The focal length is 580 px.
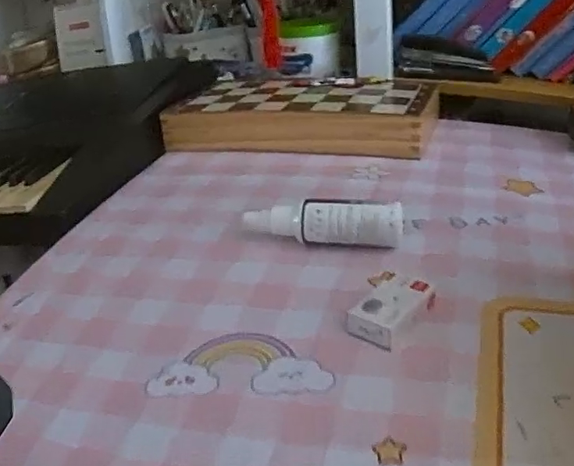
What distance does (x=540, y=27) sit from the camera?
67.2 cm

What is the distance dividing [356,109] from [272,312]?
289 millimetres

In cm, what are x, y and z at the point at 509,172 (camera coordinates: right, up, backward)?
(21.1, 6.4, -53.5)

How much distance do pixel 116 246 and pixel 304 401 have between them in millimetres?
249

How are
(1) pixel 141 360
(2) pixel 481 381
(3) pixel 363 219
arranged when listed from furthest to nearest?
(3) pixel 363 219, (1) pixel 141 360, (2) pixel 481 381

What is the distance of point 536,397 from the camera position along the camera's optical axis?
0.908ft

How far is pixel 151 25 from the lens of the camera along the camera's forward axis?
92.7cm

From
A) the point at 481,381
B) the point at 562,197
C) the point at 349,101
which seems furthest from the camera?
the point at 349,101

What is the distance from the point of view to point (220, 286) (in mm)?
402

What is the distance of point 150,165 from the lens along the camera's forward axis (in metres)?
0.636

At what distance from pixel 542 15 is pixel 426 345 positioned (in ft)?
1.793

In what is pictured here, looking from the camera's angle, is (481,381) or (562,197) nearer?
(481,381)

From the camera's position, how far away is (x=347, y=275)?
398 mm

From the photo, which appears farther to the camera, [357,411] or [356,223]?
[356,223]

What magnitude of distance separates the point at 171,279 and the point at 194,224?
0.083 meters

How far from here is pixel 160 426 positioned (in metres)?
0.290

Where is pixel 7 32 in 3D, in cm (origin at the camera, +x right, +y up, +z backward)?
(-60.1, 45.2, -110.1)

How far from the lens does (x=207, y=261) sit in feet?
1.430

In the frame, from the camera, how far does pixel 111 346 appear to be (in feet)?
1.169

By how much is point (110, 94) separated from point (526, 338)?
2.058 ft

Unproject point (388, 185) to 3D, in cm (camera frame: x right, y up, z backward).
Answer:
(9.0, 4.4, -52.3)

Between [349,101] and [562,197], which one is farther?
[349,101]

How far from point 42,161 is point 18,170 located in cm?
3.3
